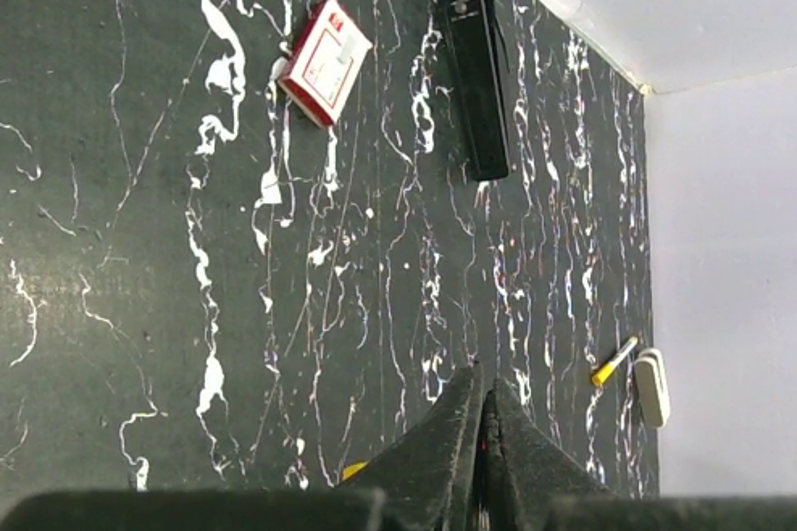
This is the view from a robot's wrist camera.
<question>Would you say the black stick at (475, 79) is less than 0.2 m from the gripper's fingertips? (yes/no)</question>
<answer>no</answer>
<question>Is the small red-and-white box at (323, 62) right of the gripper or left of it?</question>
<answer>The small red-and-white box at (323, 62)? left.</answer>
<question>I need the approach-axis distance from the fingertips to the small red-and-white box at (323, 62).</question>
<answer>About 263 mm, forward only.</answer>
